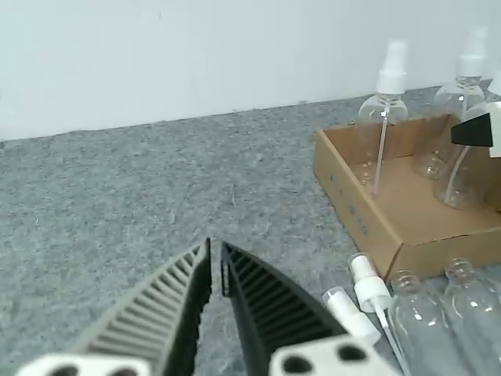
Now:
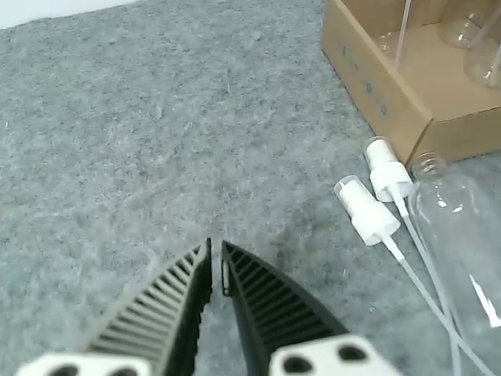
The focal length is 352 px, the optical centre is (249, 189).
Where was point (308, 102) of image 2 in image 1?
[302, 217]
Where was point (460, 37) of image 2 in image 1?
[429, 169]
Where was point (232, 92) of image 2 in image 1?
[237, 204]
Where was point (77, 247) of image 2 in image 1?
hidden
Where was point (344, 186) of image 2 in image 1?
[331, 296]
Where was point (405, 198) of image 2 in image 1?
[385, 310]
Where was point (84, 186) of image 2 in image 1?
[100, 281]
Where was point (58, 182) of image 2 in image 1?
[76, 276]
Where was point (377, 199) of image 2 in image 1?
[361, 309]
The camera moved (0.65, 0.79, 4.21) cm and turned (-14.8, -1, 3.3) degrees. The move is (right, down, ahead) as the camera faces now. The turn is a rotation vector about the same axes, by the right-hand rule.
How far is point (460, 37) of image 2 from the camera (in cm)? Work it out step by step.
Match in image 1: (429, 169)
Lens distortion: small
Corrected for the turn = (429, 169) rotated by (14.8, 1, -3.3) degrees = (443, 62)
Shift in y = 62 − 37 = 25 px
Pixels from centre = 62 − 189 = -127 px
Depth = (focal length × move down − pixels from centre × move ahead) / shift = (352 × 0.79 − (-127) × 4.21) / 25 = (278.08 − (-534.67)) / 25 = 812.75 / 25 = 32.5 cm
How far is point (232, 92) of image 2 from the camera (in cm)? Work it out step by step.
Match in image 1: (237, 204)
Lens distortion: small
Corrected for the turn = (237, 204) rotated by (14.8, 1, -3.3) degrees = (241, 112)
Shift in y = 112 − 92 = 20 px
Pixels from centre = 112 − 189 = -77 px
Depth = (focal length × move down − pixels from centre × move ahead) / shift = (352 × 0.79 − (-77) × 4.21) / 20 = (278.08 − (-324.17)) / 20 = 602.25 / 20 = 30.1 cm
